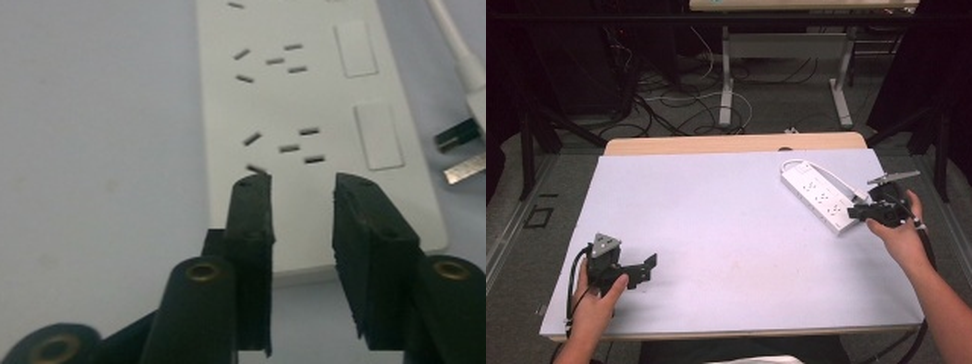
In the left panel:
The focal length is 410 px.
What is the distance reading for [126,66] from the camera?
0.725ft

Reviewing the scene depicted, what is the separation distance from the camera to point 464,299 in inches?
2.45

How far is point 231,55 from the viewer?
0.603 ft

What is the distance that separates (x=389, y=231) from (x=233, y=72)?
0.12m

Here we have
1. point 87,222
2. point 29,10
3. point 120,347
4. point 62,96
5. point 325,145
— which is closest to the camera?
point 120,347

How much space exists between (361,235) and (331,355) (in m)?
0.09

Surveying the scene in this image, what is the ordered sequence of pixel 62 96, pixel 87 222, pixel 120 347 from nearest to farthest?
1. pixel 120 347
2. pixel 87 222
3. pixel 62 96

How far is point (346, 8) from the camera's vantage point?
18.6 centimetres

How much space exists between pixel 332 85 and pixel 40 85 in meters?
0.16

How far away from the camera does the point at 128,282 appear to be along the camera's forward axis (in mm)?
174

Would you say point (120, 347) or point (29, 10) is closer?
point (120, 347)

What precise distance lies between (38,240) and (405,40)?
0.660ft

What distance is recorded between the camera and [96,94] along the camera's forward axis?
0.710 feet

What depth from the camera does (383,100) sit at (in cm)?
16.2

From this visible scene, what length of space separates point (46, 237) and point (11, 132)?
0.06 meters

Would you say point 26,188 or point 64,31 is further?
point 64,31

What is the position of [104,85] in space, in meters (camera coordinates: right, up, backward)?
(-0.072, 0.051, -0.218)

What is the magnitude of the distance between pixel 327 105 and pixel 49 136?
0.457 ft

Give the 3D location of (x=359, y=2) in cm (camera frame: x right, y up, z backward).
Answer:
(5.4, 8.3, -18.6)

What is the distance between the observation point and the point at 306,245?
143 millimetres

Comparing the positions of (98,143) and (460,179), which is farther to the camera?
(98,143)

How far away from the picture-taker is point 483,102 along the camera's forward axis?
14.6 cm

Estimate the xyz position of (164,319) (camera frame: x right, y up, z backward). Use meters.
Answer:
(-0.012, -0.021, -0.062)
